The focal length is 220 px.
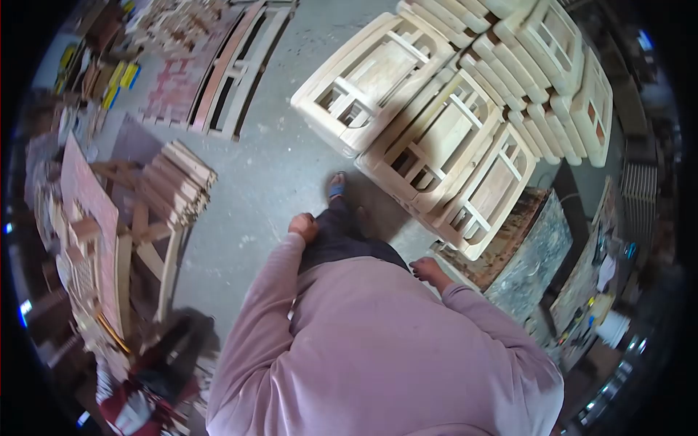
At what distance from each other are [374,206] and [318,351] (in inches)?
41.47

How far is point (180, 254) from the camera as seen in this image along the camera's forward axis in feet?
4.123

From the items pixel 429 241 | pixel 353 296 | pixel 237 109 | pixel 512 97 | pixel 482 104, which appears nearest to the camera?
pixel 353 296

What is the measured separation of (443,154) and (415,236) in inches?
27.37

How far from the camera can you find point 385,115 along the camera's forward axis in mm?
565

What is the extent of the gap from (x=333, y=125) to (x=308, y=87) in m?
0.148

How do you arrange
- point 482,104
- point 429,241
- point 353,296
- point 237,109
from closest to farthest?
point 353,296 → point 482,104 → point 237,109 → point 429,241

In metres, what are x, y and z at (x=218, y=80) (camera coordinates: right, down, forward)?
(-0.763, -0.773, 0.969)

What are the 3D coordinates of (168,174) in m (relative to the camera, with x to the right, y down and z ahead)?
(-1.092, -0.230, 1.013)

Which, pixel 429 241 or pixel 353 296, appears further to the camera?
pixel 429 241

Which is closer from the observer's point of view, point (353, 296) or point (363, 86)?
point (353, 296)

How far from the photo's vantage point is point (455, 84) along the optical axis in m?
0.639

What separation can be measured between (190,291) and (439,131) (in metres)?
1.752

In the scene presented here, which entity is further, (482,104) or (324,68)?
(482,104)

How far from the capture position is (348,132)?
23.48 inches

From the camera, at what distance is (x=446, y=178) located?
0.685 metres

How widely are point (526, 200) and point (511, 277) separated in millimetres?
408

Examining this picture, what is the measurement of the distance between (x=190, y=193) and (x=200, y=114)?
0.472 m

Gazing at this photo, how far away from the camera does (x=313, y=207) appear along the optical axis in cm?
124.9

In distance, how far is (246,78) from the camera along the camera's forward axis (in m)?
1.003

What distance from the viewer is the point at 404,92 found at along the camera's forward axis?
0.545 metres

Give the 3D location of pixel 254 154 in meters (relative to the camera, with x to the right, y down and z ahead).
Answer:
(-0.553, -0.339, 1.194)

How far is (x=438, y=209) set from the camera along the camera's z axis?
779mm
